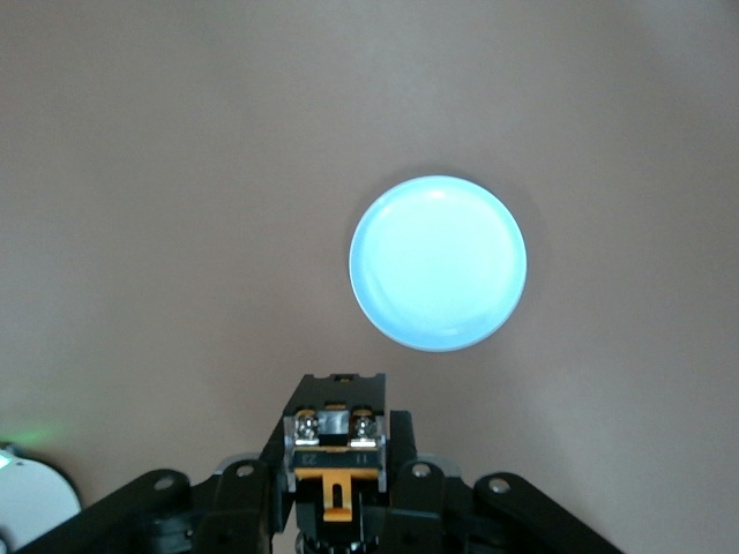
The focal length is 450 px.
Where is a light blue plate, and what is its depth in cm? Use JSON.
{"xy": [437, 254], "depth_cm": 48.4}
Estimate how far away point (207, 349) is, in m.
0.535
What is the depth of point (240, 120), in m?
0.486
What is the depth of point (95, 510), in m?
0.100
